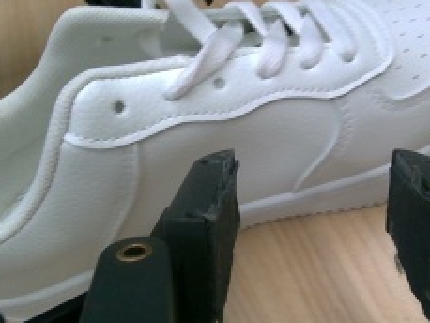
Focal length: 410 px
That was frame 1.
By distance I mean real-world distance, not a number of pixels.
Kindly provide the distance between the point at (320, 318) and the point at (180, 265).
0.11 m
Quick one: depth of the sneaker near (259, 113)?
0.14 m
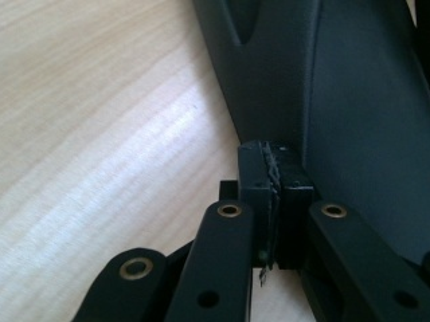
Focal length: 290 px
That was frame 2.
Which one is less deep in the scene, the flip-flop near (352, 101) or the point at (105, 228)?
The point at (105, 228)
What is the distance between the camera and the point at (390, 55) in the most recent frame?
0.15 m
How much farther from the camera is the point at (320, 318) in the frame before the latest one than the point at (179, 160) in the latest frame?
0.04 m
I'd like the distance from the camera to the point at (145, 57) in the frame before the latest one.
0.17 m
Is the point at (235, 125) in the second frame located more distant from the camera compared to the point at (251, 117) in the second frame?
Yep
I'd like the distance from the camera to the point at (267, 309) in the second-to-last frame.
0.17 m
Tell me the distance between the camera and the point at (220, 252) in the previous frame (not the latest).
0.08 m
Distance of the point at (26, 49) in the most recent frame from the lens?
0.13 m
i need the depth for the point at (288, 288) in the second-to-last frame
0.17 m
